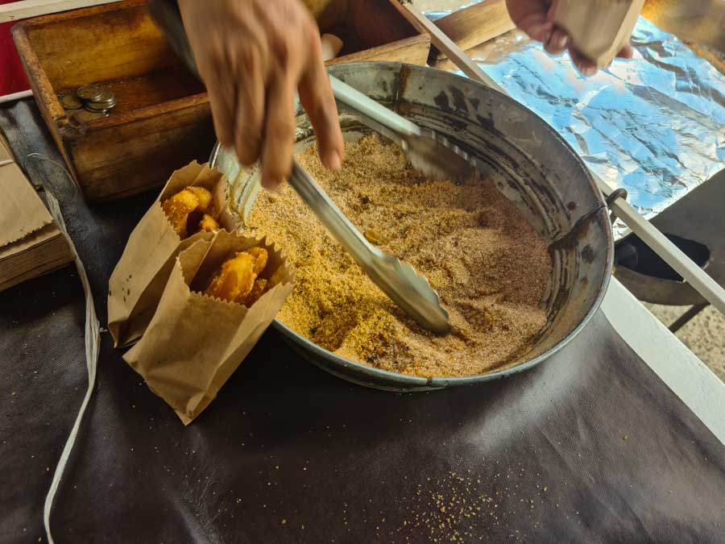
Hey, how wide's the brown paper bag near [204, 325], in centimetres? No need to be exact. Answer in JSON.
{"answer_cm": 8}
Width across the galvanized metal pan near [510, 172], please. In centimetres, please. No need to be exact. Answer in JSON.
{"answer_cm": 33}
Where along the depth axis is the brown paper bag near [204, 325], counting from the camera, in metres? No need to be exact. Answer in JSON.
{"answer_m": 0.45}
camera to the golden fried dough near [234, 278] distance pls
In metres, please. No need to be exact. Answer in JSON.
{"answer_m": 0.46}
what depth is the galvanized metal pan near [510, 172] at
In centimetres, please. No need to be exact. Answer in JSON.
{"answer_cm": 63}
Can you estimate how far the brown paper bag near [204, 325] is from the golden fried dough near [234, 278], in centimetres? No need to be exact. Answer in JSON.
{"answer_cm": 4}
